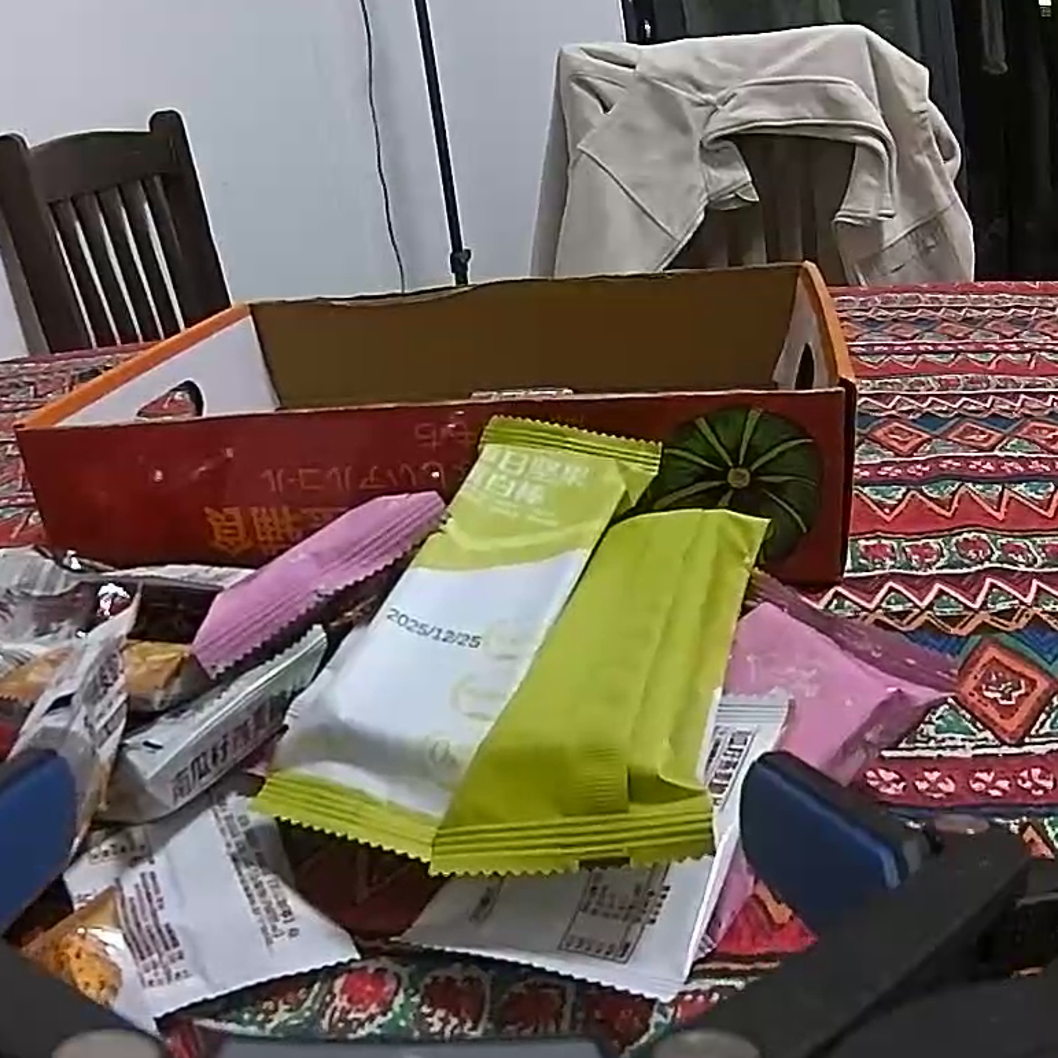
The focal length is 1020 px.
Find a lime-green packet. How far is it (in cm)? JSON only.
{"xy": [603, 696], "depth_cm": 20.9}
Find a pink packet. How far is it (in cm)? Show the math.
Pixel: (321, 586)
Edge pixels: (191, 655), (440, 498)
Size in pixels = √((440 − 191)² + (655 − 498)²) = 294 px
Actual size ≈ 8.0 cm
Distance = focal length × actual size / size in pixels = 1020 × 8.0 / 294 = 27.8 cm
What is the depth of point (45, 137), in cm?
108.5
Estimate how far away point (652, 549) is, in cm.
25.9
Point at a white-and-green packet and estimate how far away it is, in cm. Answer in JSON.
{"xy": [479, 641], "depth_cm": 23.9}
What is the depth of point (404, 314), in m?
0.567
